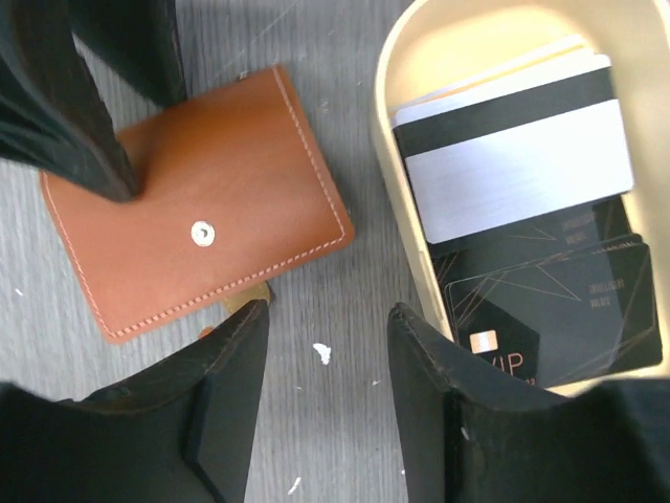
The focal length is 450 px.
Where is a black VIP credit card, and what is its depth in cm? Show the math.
Position in the image: (556, 319)
Edges: (544, 262), (570, 381)
Size in the image = √((570 − 544)² + (381 − 262)²) = 122 px
Physical size ≈ 5.2 cm
Distance = focal length × physical size / size in the image = 450 × 5.2 / 122 = 19.2 cm
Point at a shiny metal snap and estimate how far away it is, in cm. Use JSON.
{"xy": [201, 230], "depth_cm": 16.7}
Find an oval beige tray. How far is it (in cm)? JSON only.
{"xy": [454, 37], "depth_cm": 17.8}
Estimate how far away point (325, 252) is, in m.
0.166
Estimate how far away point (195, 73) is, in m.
0.188
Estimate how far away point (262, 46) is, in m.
0.187
